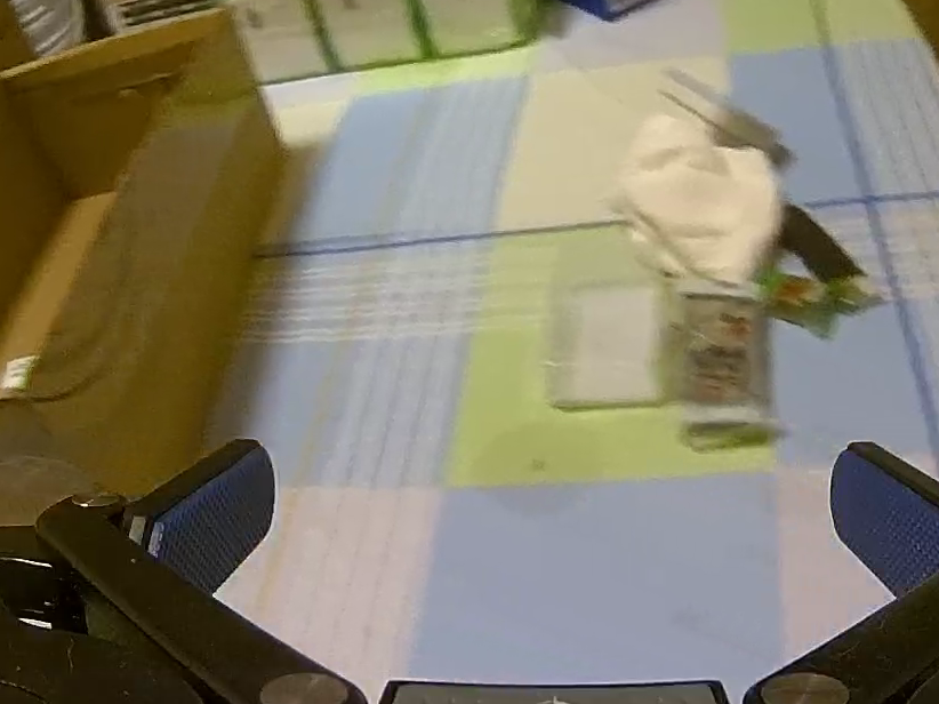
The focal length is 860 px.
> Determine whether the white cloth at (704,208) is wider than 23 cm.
No
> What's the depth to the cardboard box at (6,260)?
54 cm
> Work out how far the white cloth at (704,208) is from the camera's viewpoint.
45 cm
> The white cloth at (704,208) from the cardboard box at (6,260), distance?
49 cm
